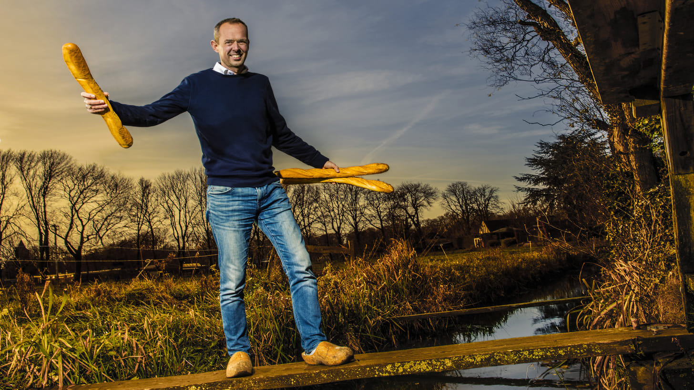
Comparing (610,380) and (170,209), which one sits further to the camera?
(170,209)

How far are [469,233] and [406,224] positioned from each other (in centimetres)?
3350

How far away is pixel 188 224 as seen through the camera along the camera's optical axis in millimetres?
32719

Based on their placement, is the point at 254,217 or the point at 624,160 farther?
the point at 624,160

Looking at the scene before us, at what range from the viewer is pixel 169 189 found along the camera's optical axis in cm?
3306

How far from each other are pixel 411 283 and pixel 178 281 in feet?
21.8

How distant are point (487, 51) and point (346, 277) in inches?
273

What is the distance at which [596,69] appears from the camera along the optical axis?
9.53ft

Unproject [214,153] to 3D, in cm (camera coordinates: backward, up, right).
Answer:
(-272, 25, -80)

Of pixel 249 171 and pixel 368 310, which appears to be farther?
pixel 368 310

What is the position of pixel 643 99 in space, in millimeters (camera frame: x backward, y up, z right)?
(-3215, 682, 2108)

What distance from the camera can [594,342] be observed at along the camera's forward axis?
2.82 metres

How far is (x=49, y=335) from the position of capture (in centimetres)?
437

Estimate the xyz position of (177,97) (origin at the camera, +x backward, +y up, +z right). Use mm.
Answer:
(-2732, 591, -1025)

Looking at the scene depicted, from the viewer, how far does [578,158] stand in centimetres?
958

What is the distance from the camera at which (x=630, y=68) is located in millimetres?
2906

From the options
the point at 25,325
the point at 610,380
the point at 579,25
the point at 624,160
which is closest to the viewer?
the point at 579,25

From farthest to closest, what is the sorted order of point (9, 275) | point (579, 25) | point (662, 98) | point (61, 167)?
point (61, 167) > point (9, 275) > point (662, 98) > point (579, 25)

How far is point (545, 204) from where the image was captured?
2681cm

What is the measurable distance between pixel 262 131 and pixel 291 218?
57 centimetres

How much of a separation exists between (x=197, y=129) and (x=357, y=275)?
516 cm

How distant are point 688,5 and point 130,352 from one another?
4.90 meters

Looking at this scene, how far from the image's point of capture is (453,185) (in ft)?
162
